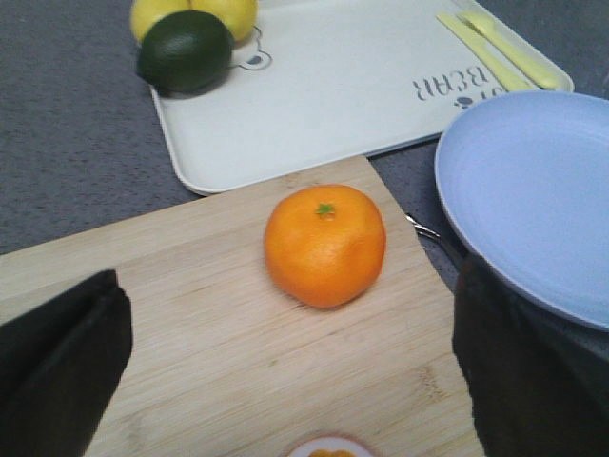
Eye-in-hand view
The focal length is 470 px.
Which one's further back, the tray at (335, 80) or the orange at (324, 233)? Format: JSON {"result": "tray"}
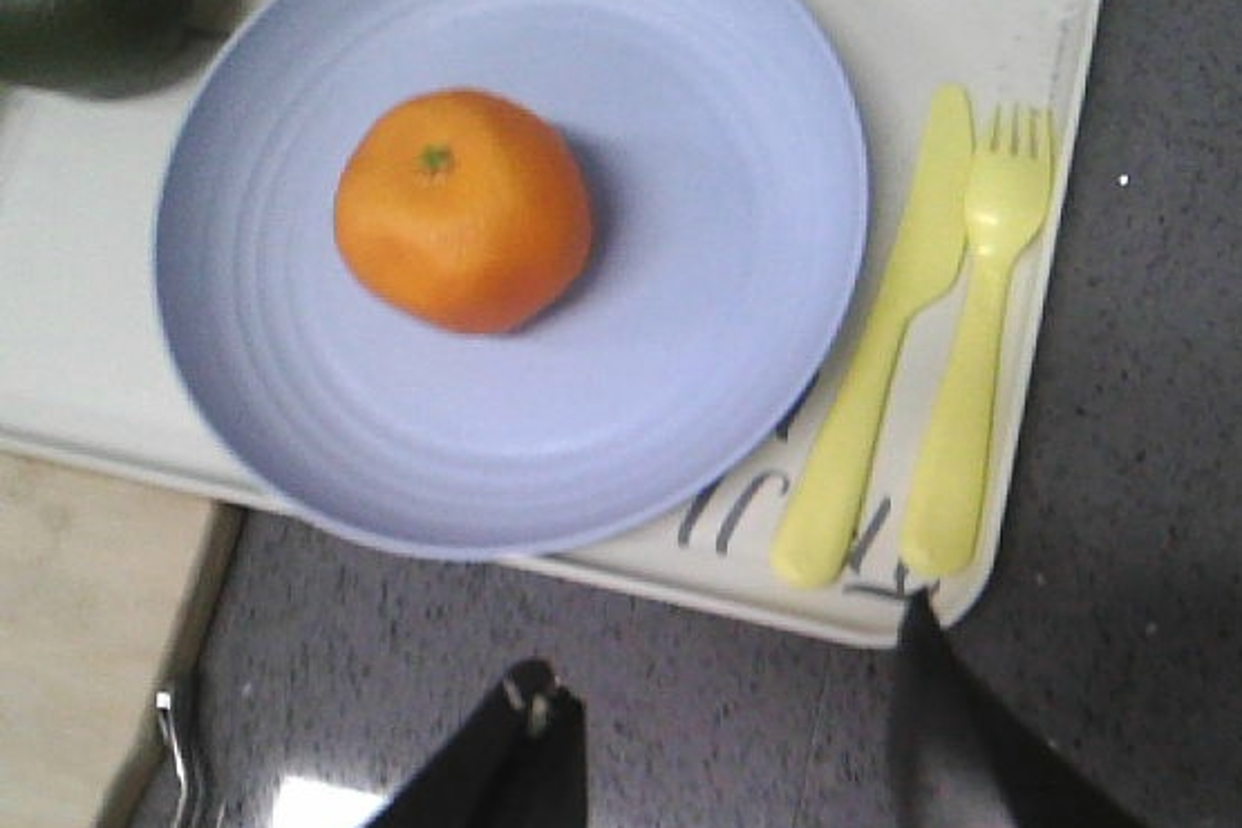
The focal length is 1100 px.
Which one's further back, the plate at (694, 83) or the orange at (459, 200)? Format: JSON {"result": "plate"}
